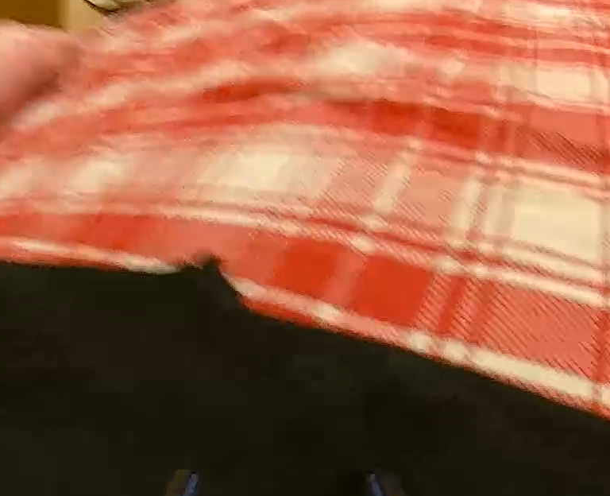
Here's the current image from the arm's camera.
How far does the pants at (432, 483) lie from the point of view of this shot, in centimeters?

12.0

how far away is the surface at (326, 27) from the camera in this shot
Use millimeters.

461

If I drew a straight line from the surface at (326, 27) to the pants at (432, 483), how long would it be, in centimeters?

44.7

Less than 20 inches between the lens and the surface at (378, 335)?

Yes.

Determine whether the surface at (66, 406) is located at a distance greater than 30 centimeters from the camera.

No.

